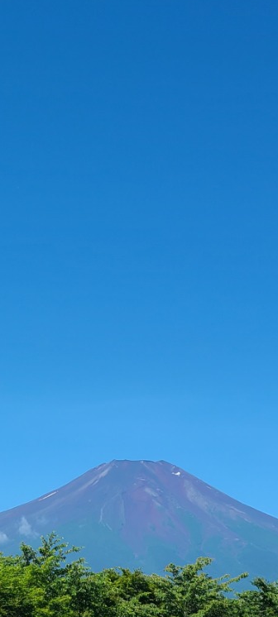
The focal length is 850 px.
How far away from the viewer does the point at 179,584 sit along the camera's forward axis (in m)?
38.2

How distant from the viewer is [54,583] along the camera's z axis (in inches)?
1418

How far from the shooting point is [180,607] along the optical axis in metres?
37.2

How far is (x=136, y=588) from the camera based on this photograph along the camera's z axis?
4712cm

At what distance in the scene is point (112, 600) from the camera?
39454 mm

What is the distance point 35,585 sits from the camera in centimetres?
3472

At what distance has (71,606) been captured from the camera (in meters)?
36.0
